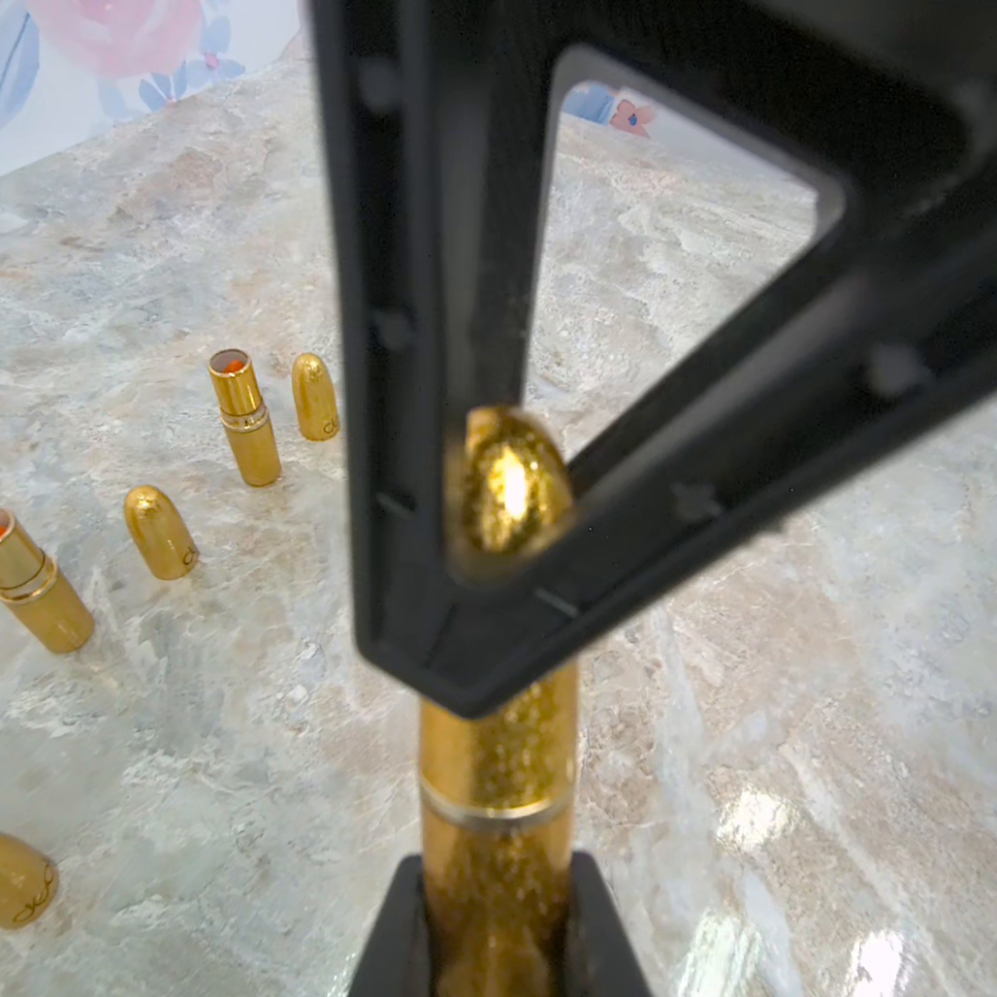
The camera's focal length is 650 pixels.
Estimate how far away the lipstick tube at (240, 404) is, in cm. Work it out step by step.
True size ≈ 6.0 cm
Opposite edges: (222, 350), (267, 484)
Size in the image = √((267 - 222)² + (484 - 350)²) = 141 px
Depth = focal length · true size / size in the image = 650 · 6.0 / 141 = 27.7 cm
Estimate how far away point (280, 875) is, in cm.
20.4
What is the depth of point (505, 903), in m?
0.076
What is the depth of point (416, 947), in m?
0.073
